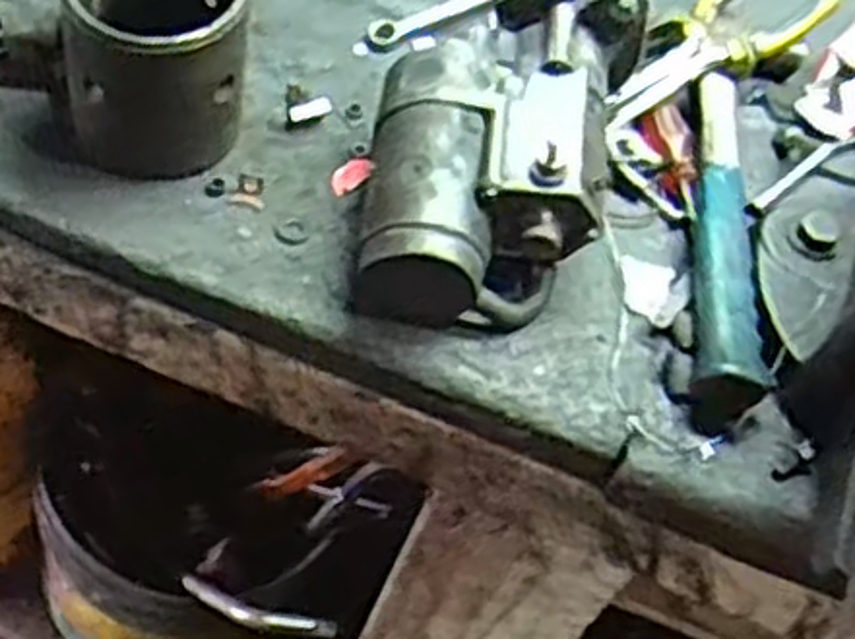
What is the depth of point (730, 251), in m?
0.734
